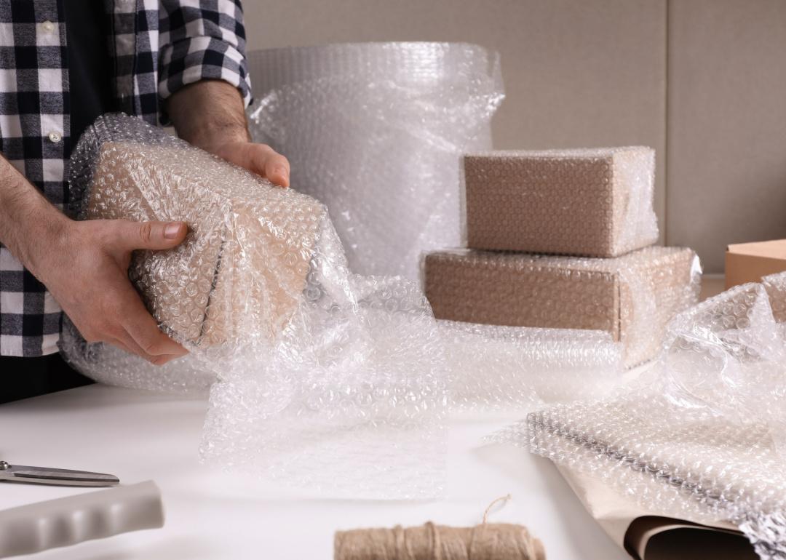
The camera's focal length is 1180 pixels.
What's the distance to the cardboard box near (568,292) from the camera position (inches)? Format: JSON
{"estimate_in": 48.4}
Estimate the actual length of the stacked cardboard box near (563,248). Measure in inches. Format: JSON
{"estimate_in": 11.4}
How wide is the stacked cardboard box near (563,248), so I know how far to open the claw (inches)? Format: JSON
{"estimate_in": 7.5}
